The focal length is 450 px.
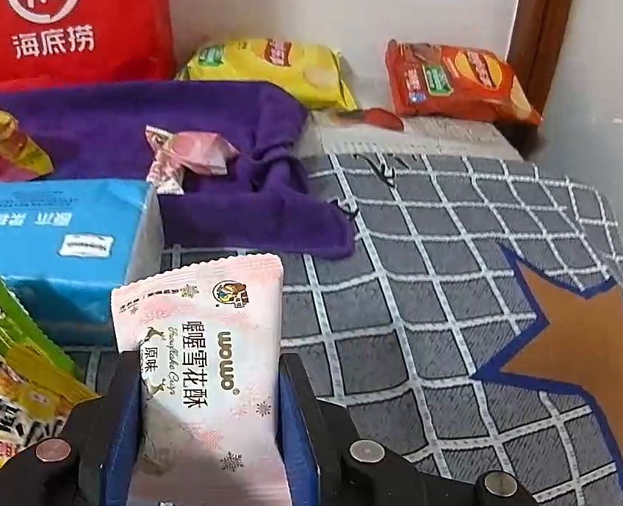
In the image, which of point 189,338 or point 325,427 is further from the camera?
point 189,338

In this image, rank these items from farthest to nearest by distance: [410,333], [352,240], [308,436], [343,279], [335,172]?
[335,172] > [352,240] > [343,279] > [410,333] > [308,436]

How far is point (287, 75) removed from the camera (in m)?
0.446

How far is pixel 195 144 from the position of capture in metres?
0.330

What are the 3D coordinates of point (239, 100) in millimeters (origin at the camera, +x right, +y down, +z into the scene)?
(-65, -148, 417)

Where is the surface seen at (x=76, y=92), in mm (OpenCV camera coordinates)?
(-235, -169, 399)

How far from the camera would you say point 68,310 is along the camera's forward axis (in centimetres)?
19.8

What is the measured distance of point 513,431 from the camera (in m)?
0.211

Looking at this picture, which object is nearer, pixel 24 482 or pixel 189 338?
pixel 24 482

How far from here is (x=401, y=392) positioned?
225 mm

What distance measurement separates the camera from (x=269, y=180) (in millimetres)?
299

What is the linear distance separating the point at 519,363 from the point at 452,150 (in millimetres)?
252

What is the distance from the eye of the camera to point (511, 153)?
46.2 centimetres

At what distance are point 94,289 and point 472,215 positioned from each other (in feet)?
0.922

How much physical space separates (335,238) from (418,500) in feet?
0.765

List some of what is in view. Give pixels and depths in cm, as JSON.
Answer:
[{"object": "yellow chip bag", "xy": [268, 66], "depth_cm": 44.7}, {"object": "pale pink snowflake-print packet", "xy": [208, 382], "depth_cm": 10.5}, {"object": "orange bag", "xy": [460, 82], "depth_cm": 48.6}]

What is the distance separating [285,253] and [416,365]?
112 millimetres

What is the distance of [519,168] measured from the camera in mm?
410
